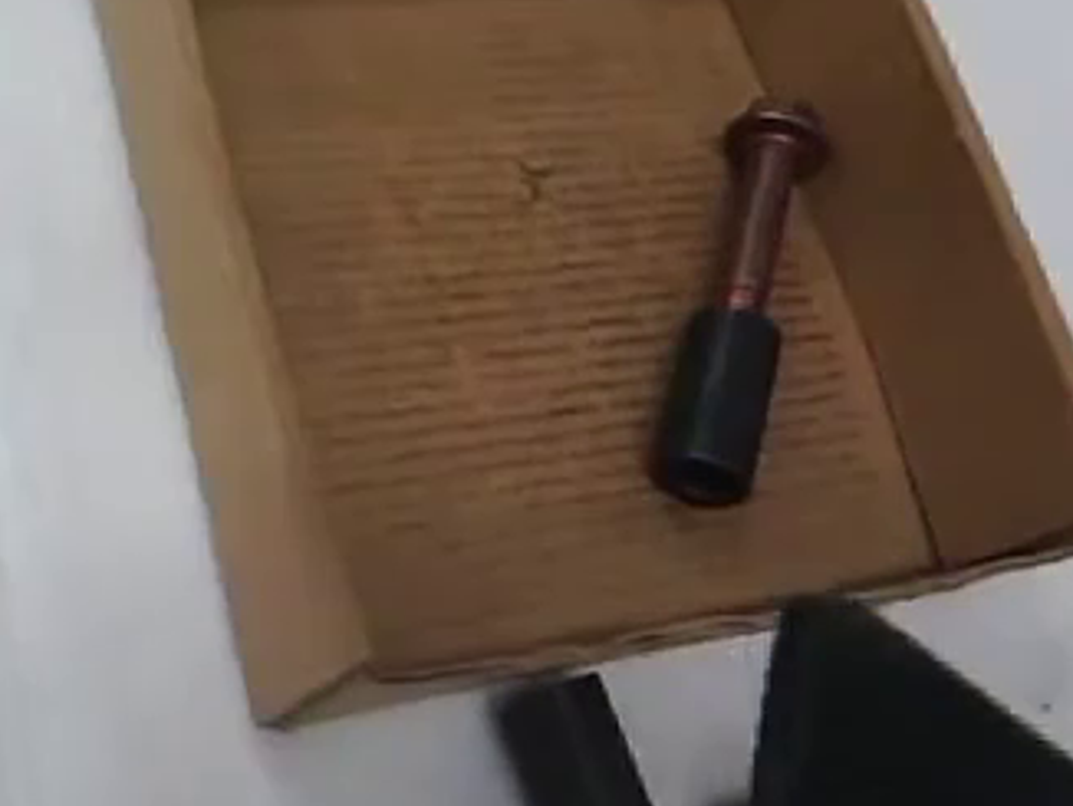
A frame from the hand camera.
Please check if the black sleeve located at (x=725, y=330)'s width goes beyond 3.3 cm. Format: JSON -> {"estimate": false}
